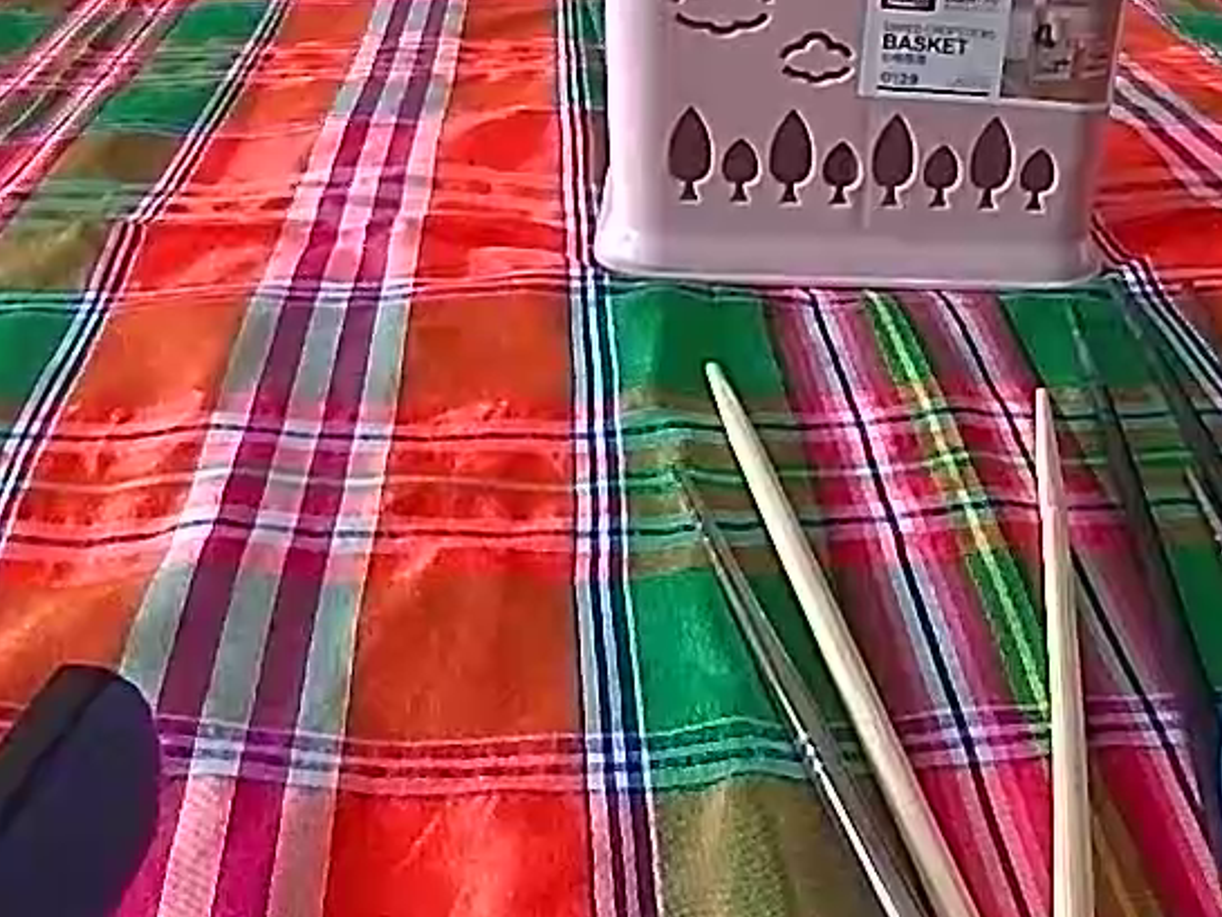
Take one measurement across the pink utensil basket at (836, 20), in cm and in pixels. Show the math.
True span ~ 13.8 cm
Edge pixels: (605, 11), (1116, 32)
Span in the image = sqrt((1116 - 605)**2 + (32 - 11)**2) = 511 px
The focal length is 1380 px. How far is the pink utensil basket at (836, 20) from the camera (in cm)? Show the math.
Distance = focal length * true span / span in the image = 1380 * 13.8 / 511 = 37.3 cm
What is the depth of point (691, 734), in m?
0.229
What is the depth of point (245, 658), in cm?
24.0
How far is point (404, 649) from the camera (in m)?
0.247
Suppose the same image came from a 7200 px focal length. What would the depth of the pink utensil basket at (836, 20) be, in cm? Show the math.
Distance = focal length * true span / span in the image = 7200 * 13.8 / 511 = 194.4 cm
